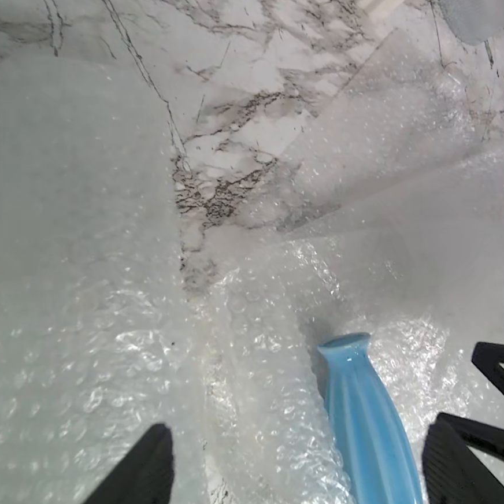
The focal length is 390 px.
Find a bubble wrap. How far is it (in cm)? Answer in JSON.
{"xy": [78, 372], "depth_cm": 14.6}
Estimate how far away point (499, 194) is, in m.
0.438
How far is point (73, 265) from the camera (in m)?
0.155
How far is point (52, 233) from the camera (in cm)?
15.5
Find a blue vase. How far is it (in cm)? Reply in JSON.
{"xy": [367, 425], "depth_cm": 23.4}
